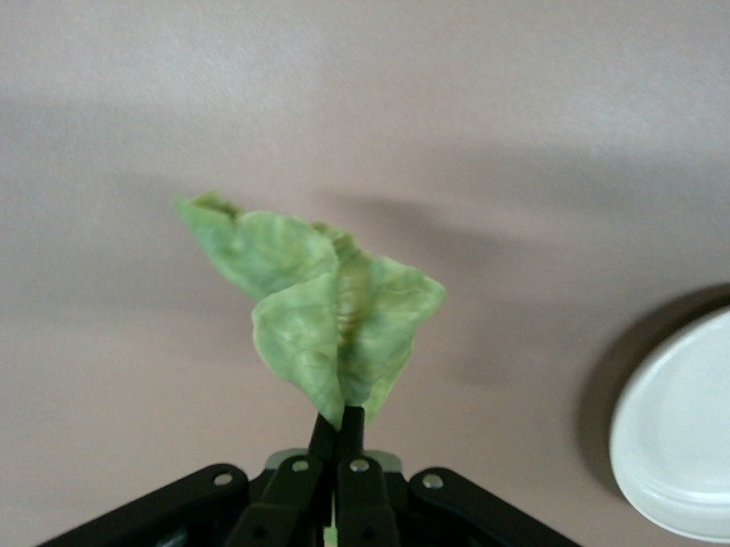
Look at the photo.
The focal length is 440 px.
**Question:** Between the point at x=250, y=449 and the lettuce near x=325, y=308, what's closest to the camera?
**Answer:** The lettuce near x=325, y=308.

**Question:** Tell me the distance from the viewpoint to the point at x=175, y=505.
**Answer:** 10.3 cm.

**Question:** How far is the point at x=582, y=173 from where the picture was taken?
**Answer:** 26.6 cm.

**Question:** So how far away from us is the point at x=504, y=432 in this picture?
**Answer:** 33.0 cm.

**Question:** The point at x=80, y=190 — depth?
**Answer:** 28.1 cm.

**Question:** distance from camera to the point at x=608, y=347?
**Answer:** 30.4 cm.

**Question:** If I'm looking through this camera, how far away is the point at x=115, y=495?
**Answer:** 36.5 cm.

**Question:** Find the real distance, not the image one, between the point at x=115, y=495 and the lettuce near x=325, y=308.
**Answer:** 34.3 cm.

